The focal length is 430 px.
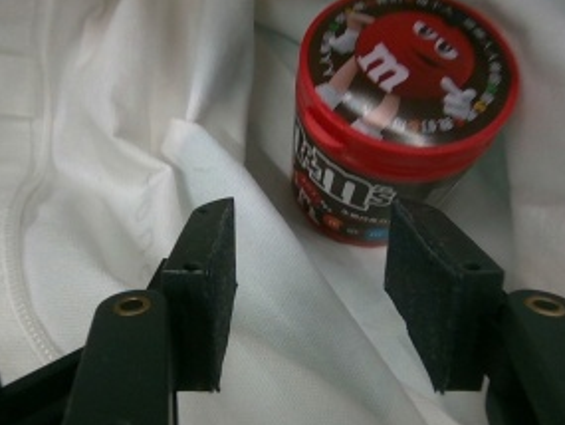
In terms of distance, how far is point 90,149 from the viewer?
178mm

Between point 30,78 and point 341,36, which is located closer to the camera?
point 341,36

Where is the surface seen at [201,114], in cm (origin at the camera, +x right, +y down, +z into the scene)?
(-3.1, -3.8, 16.5)

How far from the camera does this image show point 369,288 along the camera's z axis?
0.170 metres

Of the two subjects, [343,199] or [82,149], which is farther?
[82,149]

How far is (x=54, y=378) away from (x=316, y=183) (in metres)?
0.105

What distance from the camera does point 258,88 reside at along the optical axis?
207 mm

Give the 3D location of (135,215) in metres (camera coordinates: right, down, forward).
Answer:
(-0.056, 0.001, 0.165)

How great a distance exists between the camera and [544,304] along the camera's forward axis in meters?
0.068

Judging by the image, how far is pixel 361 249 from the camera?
17.7 centimetres

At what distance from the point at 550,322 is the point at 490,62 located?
0.087m

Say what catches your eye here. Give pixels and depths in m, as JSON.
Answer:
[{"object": "candy tub", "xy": [397, 94], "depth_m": 0.117}]

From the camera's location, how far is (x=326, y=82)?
4.75 inches

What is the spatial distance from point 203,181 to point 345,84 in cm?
6.1

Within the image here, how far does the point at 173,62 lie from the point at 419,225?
0.413 ft

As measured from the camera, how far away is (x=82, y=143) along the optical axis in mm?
180

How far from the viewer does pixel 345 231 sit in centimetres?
16.7

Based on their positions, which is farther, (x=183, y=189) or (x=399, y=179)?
(x=183, y=189)
